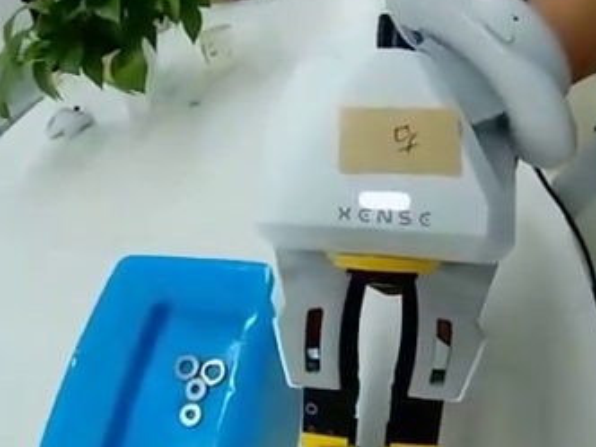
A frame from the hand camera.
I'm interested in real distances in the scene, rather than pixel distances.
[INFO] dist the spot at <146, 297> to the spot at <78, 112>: 51.4 cm
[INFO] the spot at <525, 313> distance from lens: 23.4 cm
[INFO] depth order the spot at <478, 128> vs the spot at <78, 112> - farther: the spot at <78, 112>
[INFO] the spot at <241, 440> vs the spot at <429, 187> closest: the spot at <429, 187>
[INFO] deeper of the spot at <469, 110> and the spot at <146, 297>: the spot at <146, 297>
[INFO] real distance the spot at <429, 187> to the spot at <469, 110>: 2.3 cm
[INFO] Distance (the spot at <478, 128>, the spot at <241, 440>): 18.5 cm
